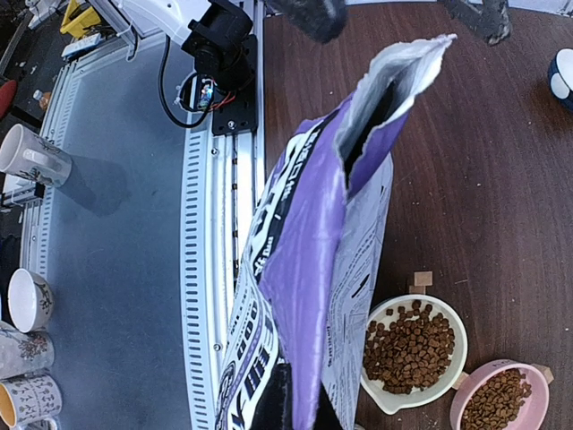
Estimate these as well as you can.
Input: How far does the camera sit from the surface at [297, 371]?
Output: Roughly 61 millimeters.
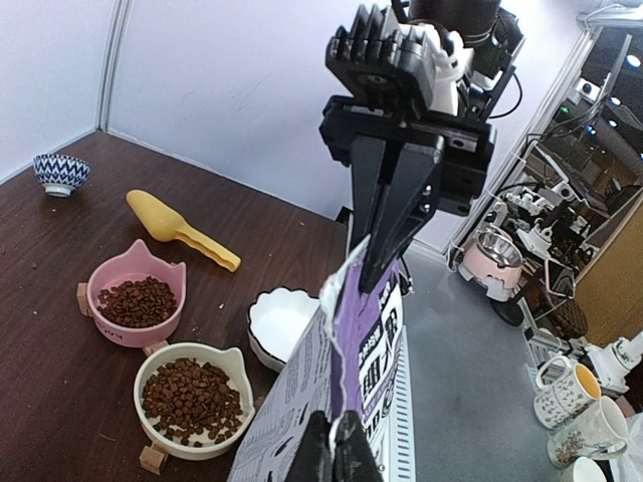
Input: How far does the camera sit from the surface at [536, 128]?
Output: Roughly 645 millimeters.
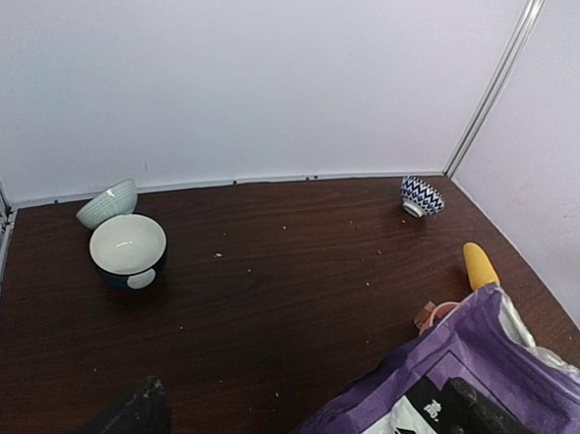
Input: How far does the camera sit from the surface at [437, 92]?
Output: Roughly 746 millimeters.
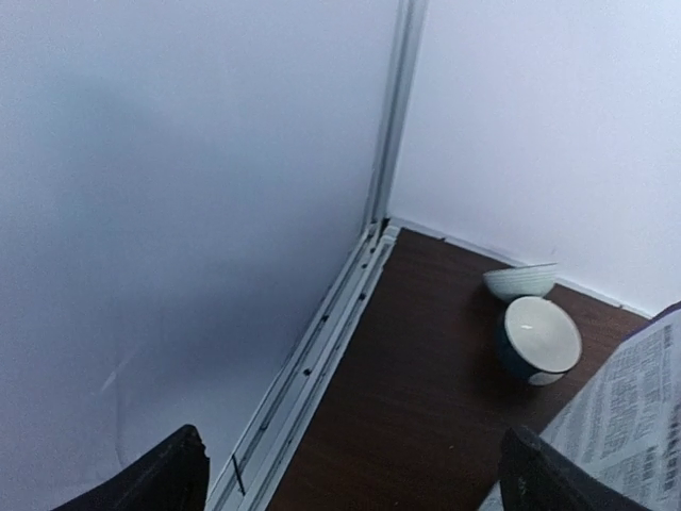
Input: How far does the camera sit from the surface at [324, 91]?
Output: Roughly 274 millimeters.
